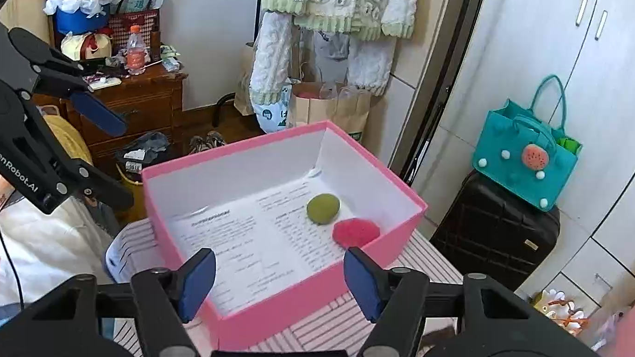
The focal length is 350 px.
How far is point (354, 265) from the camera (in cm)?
12.2
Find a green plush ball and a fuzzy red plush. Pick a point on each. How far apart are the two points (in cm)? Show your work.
Green plush ball: pixel (323, 209), depth: about 48.5 cm
Fuzzy red plush: pixel (355, 231), depth: about 45.4 cm
Difference across the image: about 4.9 cm
Depth difference = 48.5 - 45.4 = 3.1 cm
Distance = sqrt(difference across the image^2 + depth difference^2) = sqrt(4.9^2 + 3.1^2) = 5.8 cm
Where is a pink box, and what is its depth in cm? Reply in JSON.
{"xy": [404, 228], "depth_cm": 38.5}
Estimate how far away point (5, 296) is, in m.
0.51
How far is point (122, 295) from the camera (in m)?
0.09
